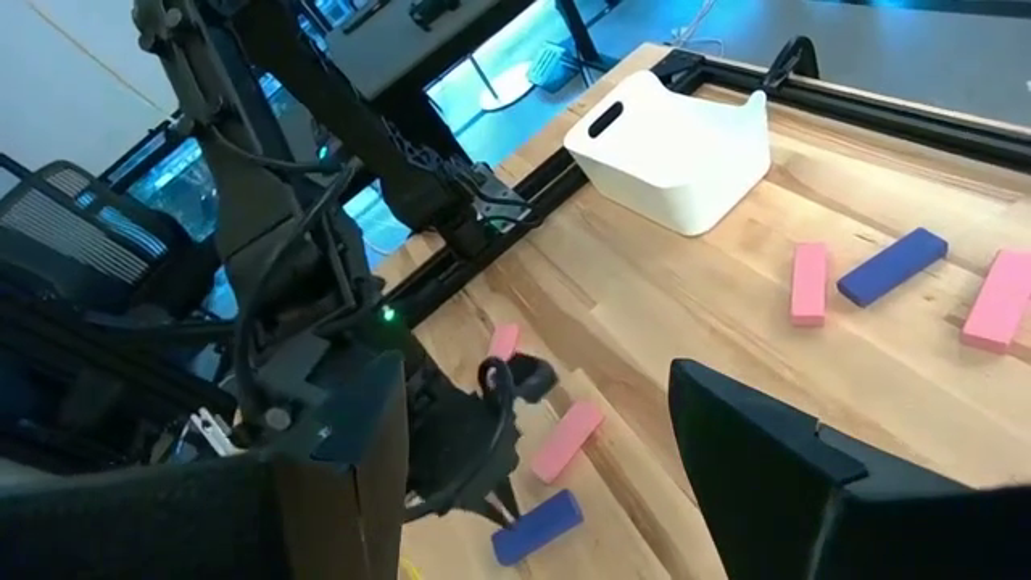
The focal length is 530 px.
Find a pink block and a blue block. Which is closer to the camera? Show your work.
Pink block: at (582, 419), depth ≈ 45.7 cm
Blue block: at (919, 250), depth ≈ 39.6 cm
Comparison: 39.6 < 45.7
Answer: blue block
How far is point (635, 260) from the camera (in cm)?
55.6
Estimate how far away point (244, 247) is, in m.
0.303
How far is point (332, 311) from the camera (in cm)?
29.3
